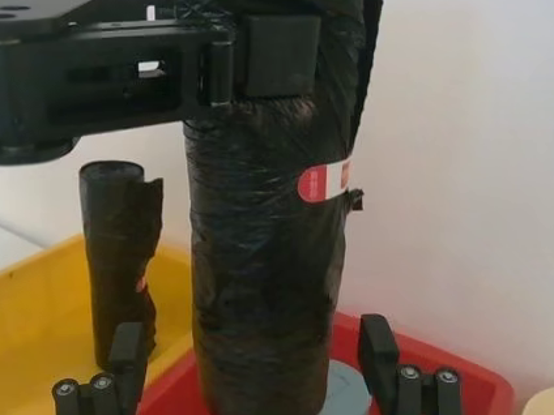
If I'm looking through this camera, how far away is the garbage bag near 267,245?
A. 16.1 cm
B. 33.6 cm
A

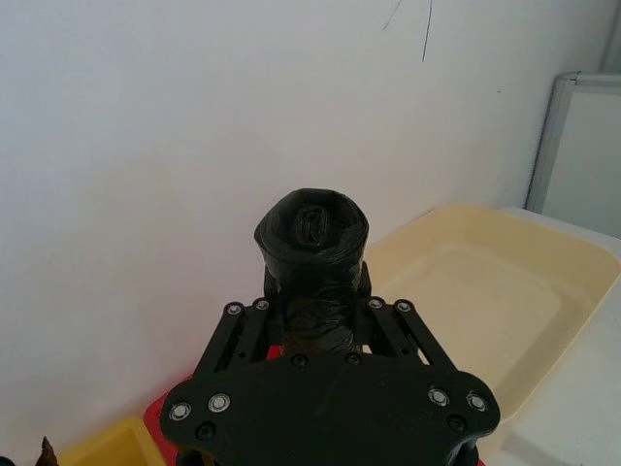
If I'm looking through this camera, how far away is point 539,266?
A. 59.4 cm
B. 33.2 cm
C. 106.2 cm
A

